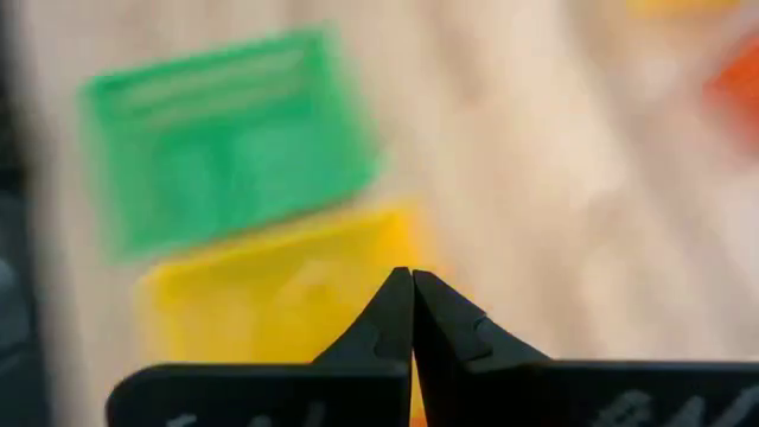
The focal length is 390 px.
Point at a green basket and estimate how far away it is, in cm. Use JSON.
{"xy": [230, 147], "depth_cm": 27.9}
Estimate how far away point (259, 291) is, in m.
0.258
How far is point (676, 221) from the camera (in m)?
0.319
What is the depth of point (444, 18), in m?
0.336
